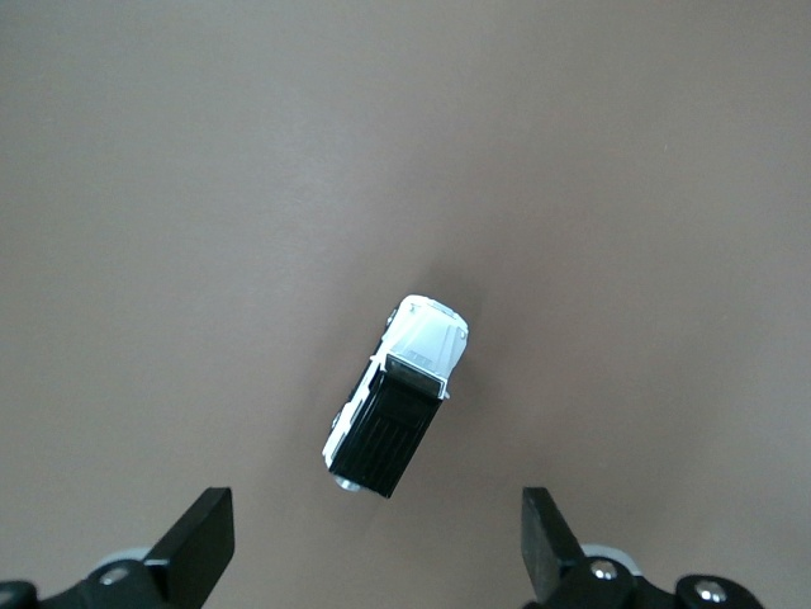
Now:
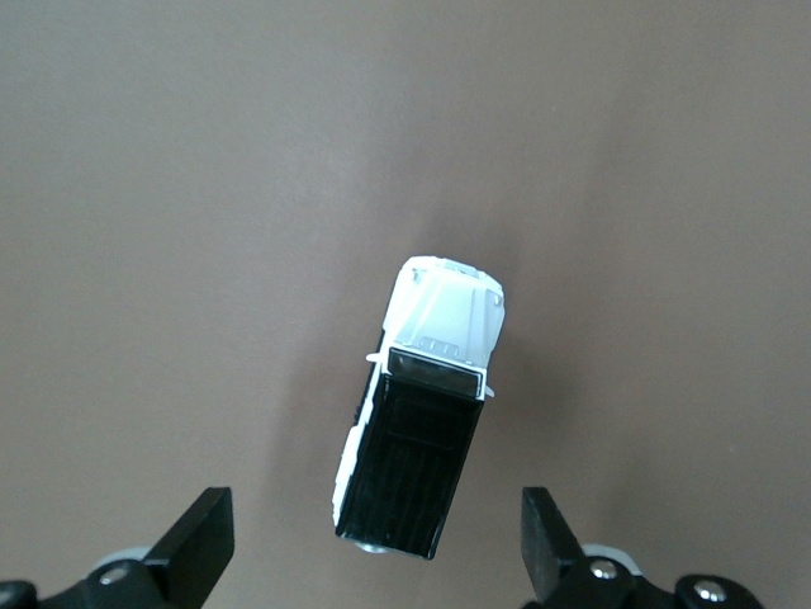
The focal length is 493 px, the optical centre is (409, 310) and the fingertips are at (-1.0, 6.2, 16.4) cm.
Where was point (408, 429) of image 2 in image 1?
[390, 409]
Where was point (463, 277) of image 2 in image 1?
[443, 315]
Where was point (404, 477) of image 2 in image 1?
[382, 440]
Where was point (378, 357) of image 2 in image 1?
[376, 357]
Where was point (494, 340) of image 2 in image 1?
[456, 361]
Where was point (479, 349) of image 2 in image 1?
[445, 365]
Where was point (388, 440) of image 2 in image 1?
[376, 414]
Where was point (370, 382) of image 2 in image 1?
[366, 374]
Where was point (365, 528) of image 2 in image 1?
[350, 469]
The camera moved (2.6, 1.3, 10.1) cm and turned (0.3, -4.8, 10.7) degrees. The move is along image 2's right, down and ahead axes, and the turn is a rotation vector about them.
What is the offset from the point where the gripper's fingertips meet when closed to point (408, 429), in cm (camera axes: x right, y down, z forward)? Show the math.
Same point in image 1: (390, 409)
Lens distortion: small
Without the rotation = (390, 409) rotated by (-0.3, 4.8, -10.7) degrees = (450, 410)
Parallax in x = 450 - 408 = 42 px
Pixels from centre = 450 - 409 = 41 px
Depth = (focal length * move right - pixels from centre * move ahead) / parallax = (493 * 2.6 - 41 * 10.1) / 42 = (1281.8 - 414.1) / 42 = 867.7 / 42 = 20.7 cm
Right of the camera = (x - centre x) * depth / focal length = (408 - 409) * 20.7 / 493 = 0.0 cm
Down from the camera = (y - centre y) * depth / focal length = (429 - 310) * 20.7 / 493 = 5.0 cm
Offset = (right, down, depth) - fingertips = (0.0, 5.0, 20.7) - (-1.0, 6.2, 16.4) = (1.0, -1.2, 4.3) cm
Would the fingertips close on that exact spot? no
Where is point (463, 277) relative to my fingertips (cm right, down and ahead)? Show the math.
Same point in image 1: (443, 315)
Lens distortion: small
Without the rotation = (443, 315) rotated by (-0.3, 4.8, -10.7) degrees = (485, 307)
Parallax in y = 307 - 277 = 30 px
Pixels from centre = 307 - 310 = -3 px
Depth = (focal length * move down - pixels from centre * move ahead) / parallax = (493 * 1.3 - (-3) * 10.1) / 30 = (640.9 - (-30.3)) / 30 = 671.2 / 30 = 22.4 cm
Right of the camera = (x - centre x) * depth / focal length = (463 - 409) * 22.4 / 493 = 2.5 cm
Down from the camera = (y - centre y) * depth / focal length = (277 - 310) * 22.4 / 493 = -1.5 cm
Offset = (right, down, depth) - fingertips = (2.5, -1.5, 22.4) - (-1.0, 6.2, 16.4) = (3.5, -7.7, 6.0) cm
Would the fingertips close on that exact spot? no
